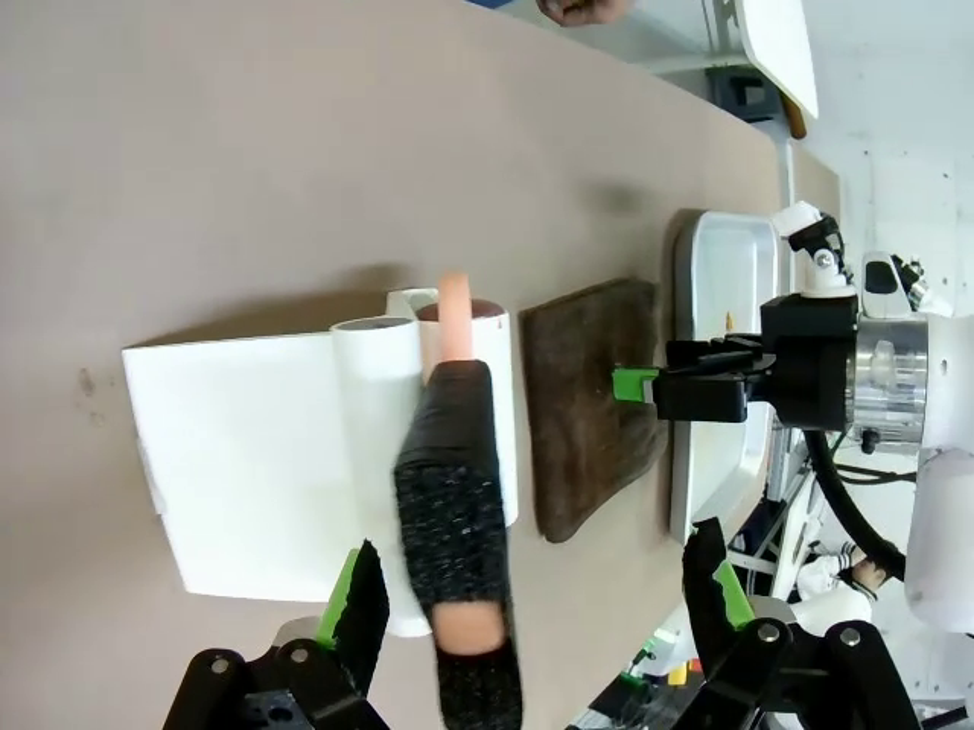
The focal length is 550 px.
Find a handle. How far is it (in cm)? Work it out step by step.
Location: (458, 517)
Edges: (397, 510), (500, 500)
Apparent size = √((500 − 397)² + (510 − 500)²) = 103 px
Physical size ≈ 2.0 cm
Distance from the camera = focal length × physical size / apparent size = 550 × 2.0 / 103 = 10.7 cm
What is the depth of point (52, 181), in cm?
14.0
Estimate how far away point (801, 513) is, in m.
1.862
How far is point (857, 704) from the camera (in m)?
0.068
